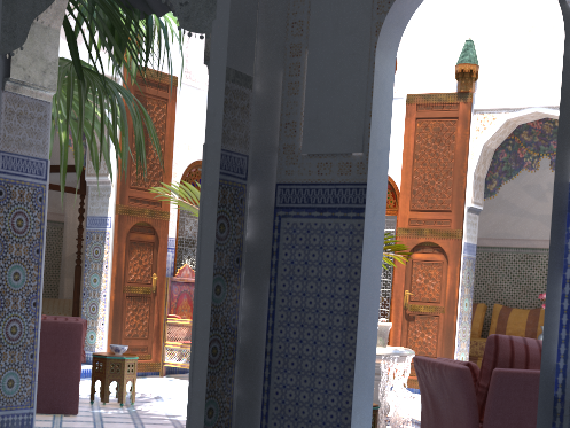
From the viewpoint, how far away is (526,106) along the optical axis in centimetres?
814

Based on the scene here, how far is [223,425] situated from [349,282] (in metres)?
0.74

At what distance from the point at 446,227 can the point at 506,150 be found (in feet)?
2.77

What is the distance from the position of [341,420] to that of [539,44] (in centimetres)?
538

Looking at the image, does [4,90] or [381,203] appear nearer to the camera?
[381,203]

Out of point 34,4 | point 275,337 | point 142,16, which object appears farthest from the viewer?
point 142,16

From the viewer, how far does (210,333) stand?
145 inches

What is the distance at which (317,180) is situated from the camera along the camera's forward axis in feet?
12.2

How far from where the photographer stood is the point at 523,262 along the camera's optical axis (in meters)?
10.4

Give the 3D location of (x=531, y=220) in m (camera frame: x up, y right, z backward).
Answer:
(-0.08, 2.56, -10.42)

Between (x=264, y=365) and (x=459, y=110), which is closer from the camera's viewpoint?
(x=264, y=365)

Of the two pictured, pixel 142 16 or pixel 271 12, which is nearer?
pixel 271 12

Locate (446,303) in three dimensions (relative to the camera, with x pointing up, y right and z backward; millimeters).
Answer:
(-744, 1342, -8273)

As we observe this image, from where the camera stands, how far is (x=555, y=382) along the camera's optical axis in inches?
124

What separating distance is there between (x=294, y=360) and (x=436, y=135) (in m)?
5.09

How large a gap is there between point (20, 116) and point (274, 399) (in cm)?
167

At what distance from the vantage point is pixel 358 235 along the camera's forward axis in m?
3.59

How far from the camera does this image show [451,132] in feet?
27.6

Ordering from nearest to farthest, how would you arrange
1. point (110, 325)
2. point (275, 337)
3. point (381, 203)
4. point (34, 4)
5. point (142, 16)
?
point (381, 203), point (275, 337), point (34, 4), point (142, 16), point (110, 325)

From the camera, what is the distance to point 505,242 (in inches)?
415

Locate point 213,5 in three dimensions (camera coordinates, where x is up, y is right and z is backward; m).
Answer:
(0.73, -0.25, -3.68)

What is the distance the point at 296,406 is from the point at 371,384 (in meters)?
0.34

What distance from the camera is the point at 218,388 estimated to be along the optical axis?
3.74 metres
